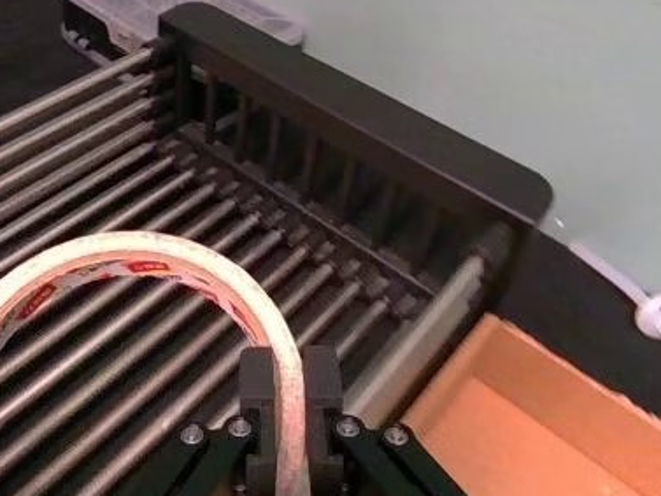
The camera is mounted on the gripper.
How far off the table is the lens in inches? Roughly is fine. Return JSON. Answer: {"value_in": 11}
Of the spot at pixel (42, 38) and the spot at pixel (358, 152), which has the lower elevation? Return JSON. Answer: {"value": "spot at pixel (42, 38)"}
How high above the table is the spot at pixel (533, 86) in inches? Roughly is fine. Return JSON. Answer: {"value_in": 3}
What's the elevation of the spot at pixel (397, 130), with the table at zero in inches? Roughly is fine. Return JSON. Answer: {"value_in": 3}
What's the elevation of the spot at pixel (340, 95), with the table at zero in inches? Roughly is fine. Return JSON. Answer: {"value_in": 3}
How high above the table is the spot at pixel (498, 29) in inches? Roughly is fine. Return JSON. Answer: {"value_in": 4}
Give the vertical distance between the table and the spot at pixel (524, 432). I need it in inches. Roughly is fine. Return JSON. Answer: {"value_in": 0}
